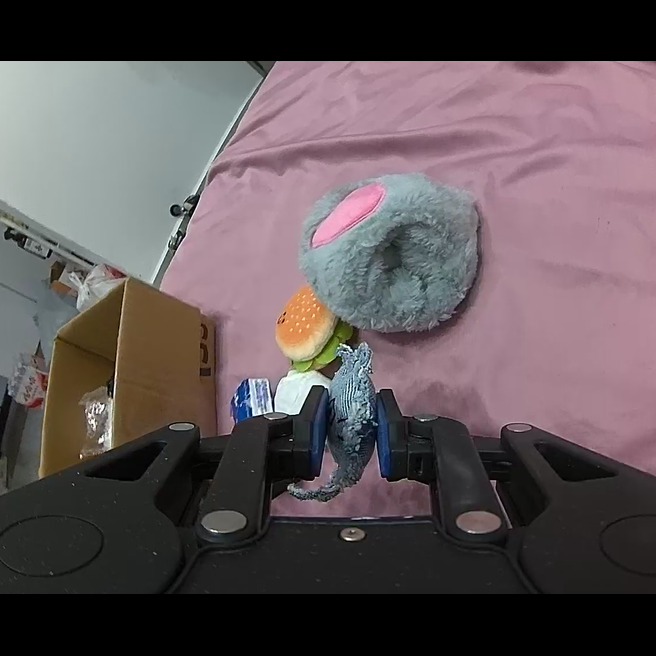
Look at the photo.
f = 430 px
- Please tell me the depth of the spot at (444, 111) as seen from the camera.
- approx. 26.5 centimeters
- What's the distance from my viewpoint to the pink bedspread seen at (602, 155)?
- approx. 17.9 centimeters
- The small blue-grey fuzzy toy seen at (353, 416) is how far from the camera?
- approx. 12.7 centimeters
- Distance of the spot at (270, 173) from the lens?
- approx. 37.8 centimeters
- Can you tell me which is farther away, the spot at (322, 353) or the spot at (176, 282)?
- the spot at (176, 282)
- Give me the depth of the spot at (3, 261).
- approx. 173.8 centimeters
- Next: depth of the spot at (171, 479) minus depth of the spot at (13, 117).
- approx. -78.3 centimeters
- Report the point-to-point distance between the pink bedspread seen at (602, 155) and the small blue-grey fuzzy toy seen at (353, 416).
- approx. 18.4 centimeters
